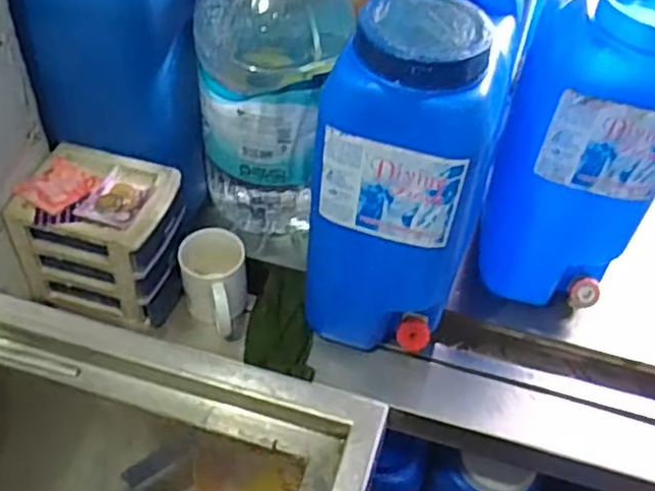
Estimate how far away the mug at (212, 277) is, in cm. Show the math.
Endpoints: (214, 227), (219, 339)
Physical size ~ 13.9 cm
Size in pixels = sqrt((219 - 214)**2 + (339 - 227)**2) = 112 px
Focal length ~ 720 px
Distance from the camera = focal length * physical size / size in pixels = 720 * 13.9 / 112 = 89.4 cm
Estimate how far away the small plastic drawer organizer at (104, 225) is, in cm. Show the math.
Endpoints: (93, 149), (93, 317)
Physical size ~ 21.1 cm
Size in pixels = 317 - 149 = 168 px
Distance from the camera = focal length * physical size / size in pixels = 720 * 21.1 / 168 = 90.4 cm
